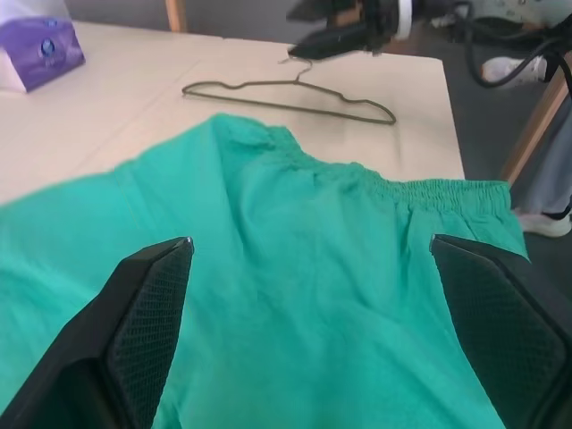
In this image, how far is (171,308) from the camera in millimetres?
86

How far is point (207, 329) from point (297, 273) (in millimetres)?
64

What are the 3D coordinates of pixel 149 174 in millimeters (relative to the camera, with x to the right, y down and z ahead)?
(-122, -38, 313)

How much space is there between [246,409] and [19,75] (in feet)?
1.82

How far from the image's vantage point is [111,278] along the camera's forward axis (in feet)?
0.24

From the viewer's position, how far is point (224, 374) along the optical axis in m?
0.18

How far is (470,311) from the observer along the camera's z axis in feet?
0.28

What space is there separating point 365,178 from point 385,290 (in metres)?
0.13

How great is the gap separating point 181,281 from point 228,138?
0.845 ft

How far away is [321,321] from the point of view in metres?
0.20

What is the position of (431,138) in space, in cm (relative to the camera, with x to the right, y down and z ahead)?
(16.4, -9.0, 40.3)

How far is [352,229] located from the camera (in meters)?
0.24

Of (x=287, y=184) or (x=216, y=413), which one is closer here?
(x=216, y=413)

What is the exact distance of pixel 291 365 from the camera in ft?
0.59

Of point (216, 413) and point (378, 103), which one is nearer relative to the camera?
point (216, 413)

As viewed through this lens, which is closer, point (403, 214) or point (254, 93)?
point (403, 214)

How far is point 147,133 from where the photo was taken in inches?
16.25

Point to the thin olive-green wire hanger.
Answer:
[291,95]
